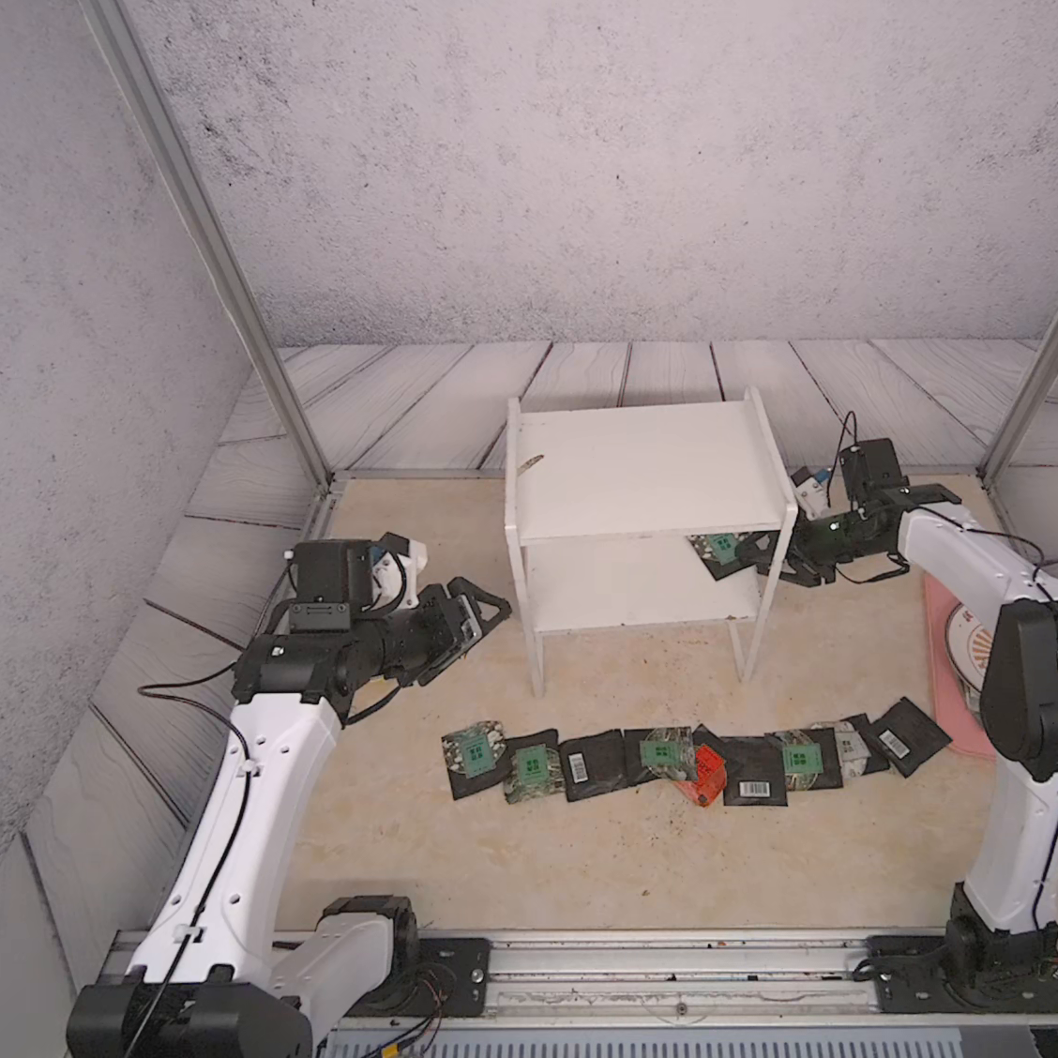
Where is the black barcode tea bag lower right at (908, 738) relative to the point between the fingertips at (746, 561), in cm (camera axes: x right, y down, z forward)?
20.3, 22.5, -2.9
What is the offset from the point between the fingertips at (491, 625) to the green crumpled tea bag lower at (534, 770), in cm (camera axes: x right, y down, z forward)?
3.2, 20.1, 12.4
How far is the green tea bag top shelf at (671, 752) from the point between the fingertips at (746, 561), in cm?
26.5
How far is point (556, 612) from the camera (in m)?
0.867
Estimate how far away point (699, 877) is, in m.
0.816
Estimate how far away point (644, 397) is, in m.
1.160
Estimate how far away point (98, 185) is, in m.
0.753
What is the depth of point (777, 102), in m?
0.838
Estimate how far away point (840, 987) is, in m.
0.753
